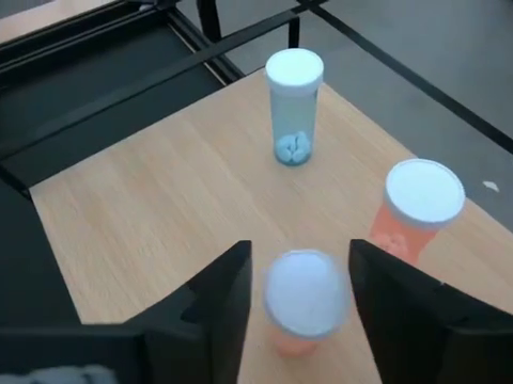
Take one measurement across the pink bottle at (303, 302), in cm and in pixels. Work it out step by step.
Real span ~ 2.4 cm
Edges: (264, 302), (347, 302)
Span in the image = 347 - 264 = 83 px
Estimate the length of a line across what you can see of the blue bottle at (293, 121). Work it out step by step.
Real span ~ 6.4 cm
Edges: (293, 48), (293, 165)
Span in the image = 165 - 48 = 117 px
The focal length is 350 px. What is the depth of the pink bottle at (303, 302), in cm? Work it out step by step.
Distance = focal length * real span / span in the image = 350 * 2.4 / 83 = 10.1 cm
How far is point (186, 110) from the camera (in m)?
0.231
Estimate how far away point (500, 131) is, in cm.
149.4
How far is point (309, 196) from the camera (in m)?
0.190
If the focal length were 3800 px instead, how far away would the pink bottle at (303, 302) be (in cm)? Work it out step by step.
Distance = focal length * real span / span in the image = 3800 * 2.4 / 83 = 109.9 cm
